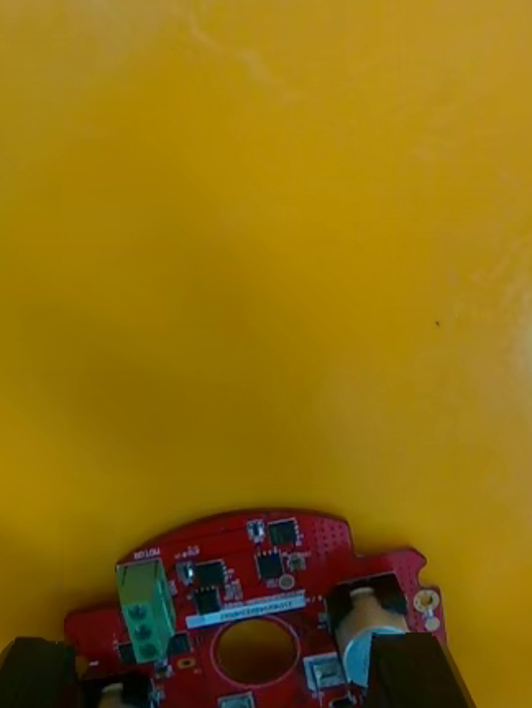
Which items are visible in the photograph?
A circuit board and dark gripper fingers
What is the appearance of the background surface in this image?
The background is a plain, slightly glossy yellow surface.
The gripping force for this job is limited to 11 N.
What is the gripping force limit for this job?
11 N
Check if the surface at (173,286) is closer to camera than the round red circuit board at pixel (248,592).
Yes.
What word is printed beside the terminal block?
The word "MOTOR" is printed in white lettering.
